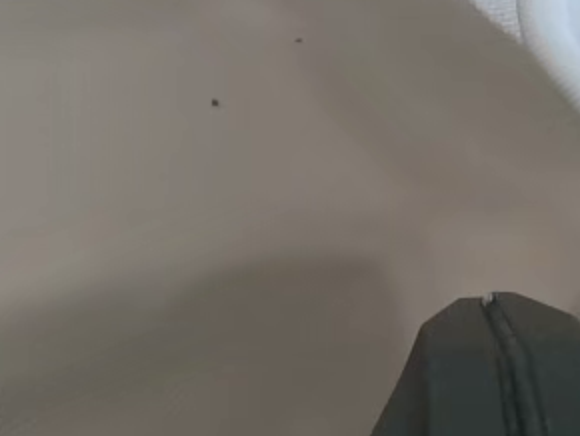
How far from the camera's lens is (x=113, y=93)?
0.12 m

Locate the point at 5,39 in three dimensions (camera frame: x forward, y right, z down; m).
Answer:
(0.120, -0.039, -0.025)

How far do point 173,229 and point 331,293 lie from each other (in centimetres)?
2.3

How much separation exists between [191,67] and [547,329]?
0.07 m

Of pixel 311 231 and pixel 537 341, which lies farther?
pixel 311 231

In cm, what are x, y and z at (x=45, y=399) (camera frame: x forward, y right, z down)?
(9.6, -2.8, 2.1)

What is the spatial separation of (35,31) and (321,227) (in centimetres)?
4.9

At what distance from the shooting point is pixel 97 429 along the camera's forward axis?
95 millimetres

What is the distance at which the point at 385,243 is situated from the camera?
4.62 inches

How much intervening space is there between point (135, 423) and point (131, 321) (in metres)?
0.01

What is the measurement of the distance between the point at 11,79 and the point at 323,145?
0.145 feet

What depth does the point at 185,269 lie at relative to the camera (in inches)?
4.23

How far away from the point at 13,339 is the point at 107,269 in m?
0.01

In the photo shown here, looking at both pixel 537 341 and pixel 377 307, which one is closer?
pixel 537 341

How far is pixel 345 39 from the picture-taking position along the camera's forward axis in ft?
0.45

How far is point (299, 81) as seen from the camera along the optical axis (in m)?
0.13

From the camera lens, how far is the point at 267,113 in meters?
0.12

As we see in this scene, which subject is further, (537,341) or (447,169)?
(447,169)

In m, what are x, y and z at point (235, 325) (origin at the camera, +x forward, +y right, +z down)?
(0.105, -0.007, 0.014)

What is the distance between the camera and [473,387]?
0.224ft

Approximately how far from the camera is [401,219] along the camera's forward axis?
4.75 inches
